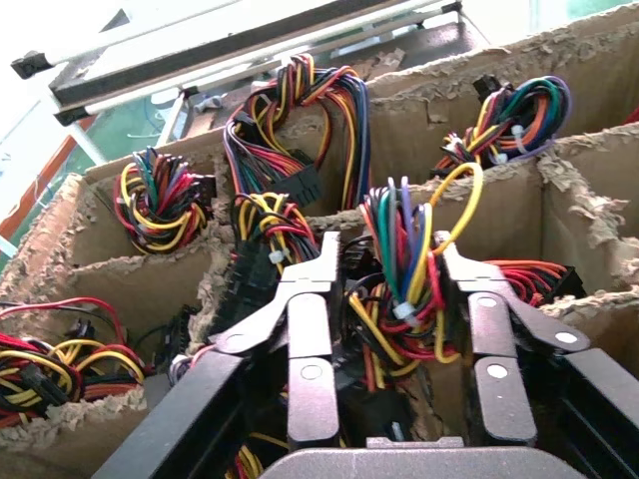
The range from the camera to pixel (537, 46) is 25.1 cm.
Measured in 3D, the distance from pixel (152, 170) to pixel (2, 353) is 10.7 cm.
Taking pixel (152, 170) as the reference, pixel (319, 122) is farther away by 4.4 cm.
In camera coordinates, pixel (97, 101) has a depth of 98.7 cm.
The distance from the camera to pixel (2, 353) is 20.1 cm.
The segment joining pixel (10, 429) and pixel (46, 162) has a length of 294.7 cm.
